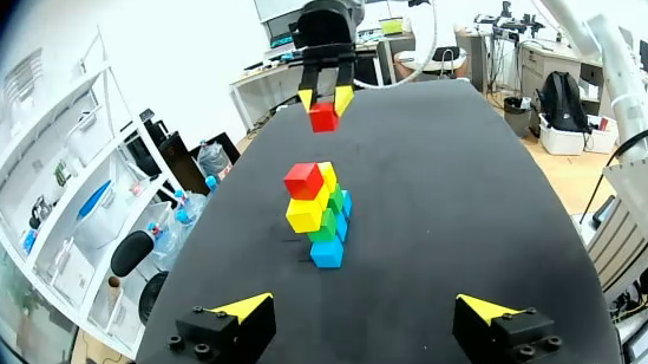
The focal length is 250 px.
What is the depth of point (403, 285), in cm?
27.3
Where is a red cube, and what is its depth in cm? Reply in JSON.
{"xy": [302, 181], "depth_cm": 25.5}
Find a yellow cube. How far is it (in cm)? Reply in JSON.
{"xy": [329, 183], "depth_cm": 31.5}
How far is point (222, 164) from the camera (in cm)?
187.8
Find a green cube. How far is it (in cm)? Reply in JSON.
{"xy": [326, 234], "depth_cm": 29.1}
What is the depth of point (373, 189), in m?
0.404
